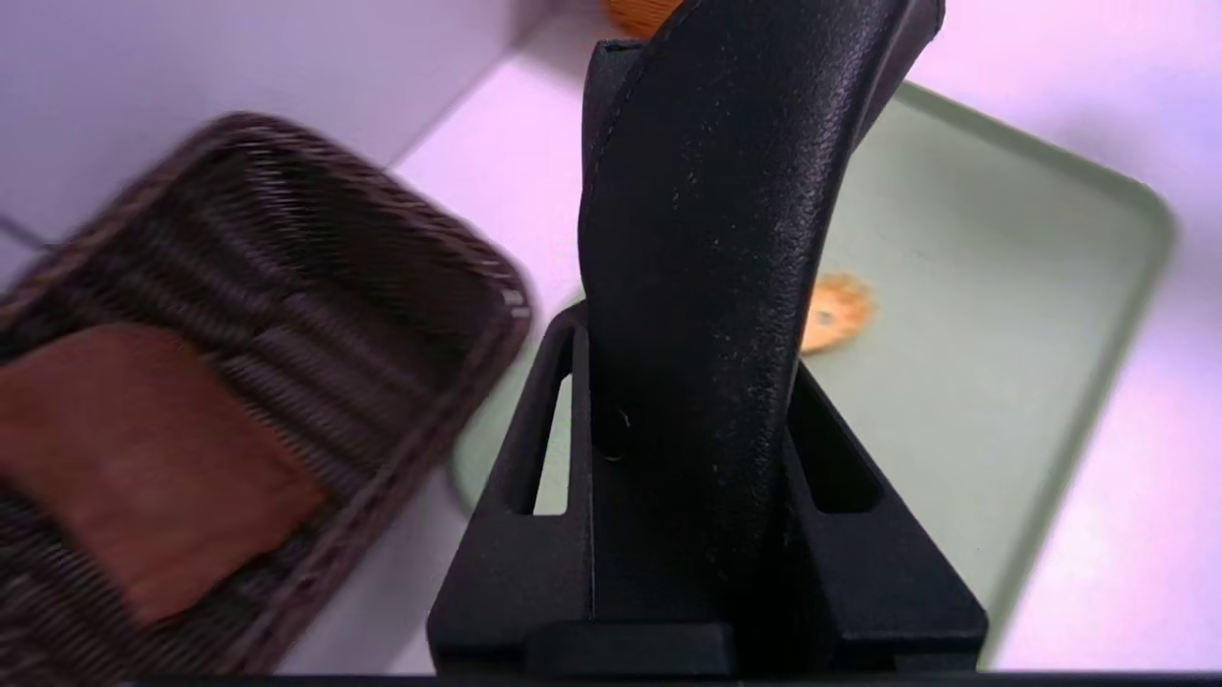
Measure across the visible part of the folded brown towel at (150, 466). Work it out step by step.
True span ≈ 12.1 cm
Edge pixels: (39, 348), (242, 564)
Apparent span = √((242 - 39)² + (564 - 348)²) = 296 px
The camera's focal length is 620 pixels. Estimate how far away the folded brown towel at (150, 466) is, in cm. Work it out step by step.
Depth = focal length × true span / apparent span = 620 × 12.1 / 296 = 25.3 cm
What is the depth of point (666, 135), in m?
0.083
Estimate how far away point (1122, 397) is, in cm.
33.0
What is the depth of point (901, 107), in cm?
41.6
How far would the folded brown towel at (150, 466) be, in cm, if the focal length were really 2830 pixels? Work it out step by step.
Depth = focal length × true span / apparent span = 2830 × 12.1 / 296 = 115.7 cm
